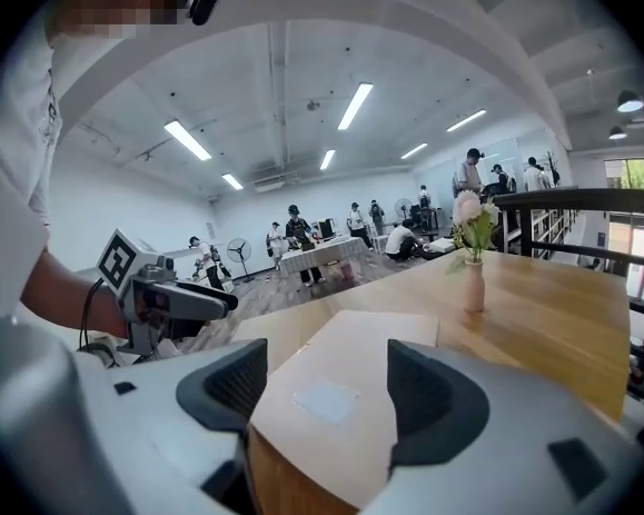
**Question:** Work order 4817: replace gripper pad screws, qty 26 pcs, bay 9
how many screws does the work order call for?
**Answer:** It calls for 26 pcs.

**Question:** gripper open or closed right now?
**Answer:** It's open

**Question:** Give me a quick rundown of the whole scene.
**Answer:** A gripper reaches over a wooden table with a pale flat sheet or board on it and flowers in a small pink vase. Beside it is an arm with another gripper-like device carrying a black and white square marker. Behind is a large white room with ceiling strip lights, fans and several people standing or sitting around.

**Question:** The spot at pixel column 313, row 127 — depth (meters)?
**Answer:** 3.49 metres.

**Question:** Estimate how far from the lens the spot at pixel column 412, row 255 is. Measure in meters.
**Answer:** 3.13 metres.

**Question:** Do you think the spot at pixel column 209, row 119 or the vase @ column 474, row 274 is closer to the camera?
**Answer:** The vase @ column 474, row 274.

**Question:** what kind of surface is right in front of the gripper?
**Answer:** A light wooden tabletop

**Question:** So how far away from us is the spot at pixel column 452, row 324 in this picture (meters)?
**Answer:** 0.32 metres.

